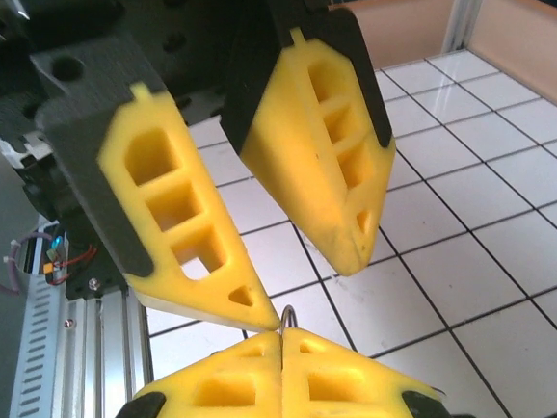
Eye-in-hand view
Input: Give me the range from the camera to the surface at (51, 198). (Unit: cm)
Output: 39.0cm.
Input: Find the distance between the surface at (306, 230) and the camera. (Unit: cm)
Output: About 12.3cm from the camera.
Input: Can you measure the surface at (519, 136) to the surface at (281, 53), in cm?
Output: The distance is about 62.7cm.
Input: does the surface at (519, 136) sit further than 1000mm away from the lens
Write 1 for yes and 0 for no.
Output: 0
